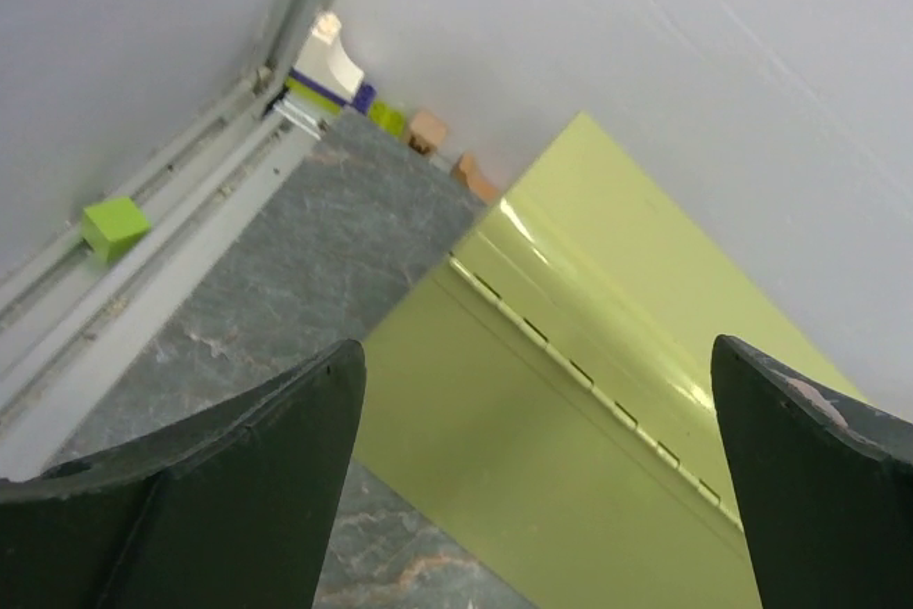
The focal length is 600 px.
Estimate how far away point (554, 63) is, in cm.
46.2
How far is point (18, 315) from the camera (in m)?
0.31
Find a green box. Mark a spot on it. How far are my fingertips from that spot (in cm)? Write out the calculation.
Where the fingertips would meet: pixel (535, 353), depth ≈ 14.9 cm
Green box: pixel (115, 224), depth ≈ 34.7 cm
Ahead = object depth - fingertip depth = 34.7 - 14.9 = 19.8 cm
Right of the fingertips ≈ -24.8 cm
Down from the fingertips ≈ -5.0 cm
Total distance = sqrt(ahead^2 + right^2 + down^2) = sqrt(19.8^2 + (-24.8)^2 + (-5.0)^2) = 32.1 cm
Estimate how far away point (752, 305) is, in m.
0.32
